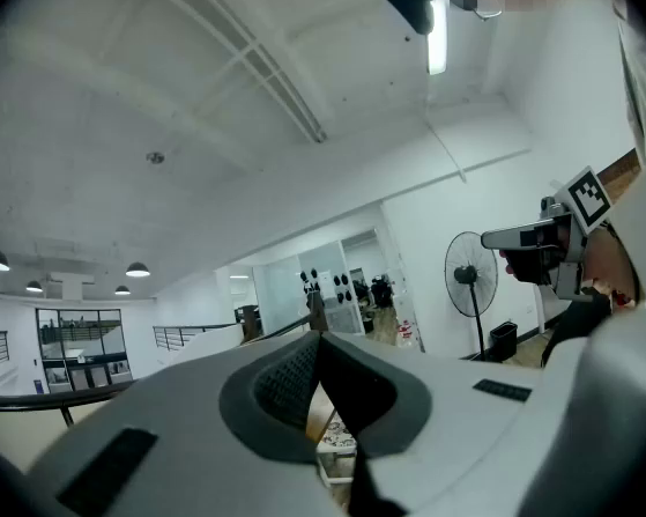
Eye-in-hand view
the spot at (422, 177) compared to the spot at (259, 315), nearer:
spot at (422, 177)
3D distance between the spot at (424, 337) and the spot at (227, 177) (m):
4.01
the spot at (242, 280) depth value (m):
4.61
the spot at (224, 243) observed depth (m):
3.04
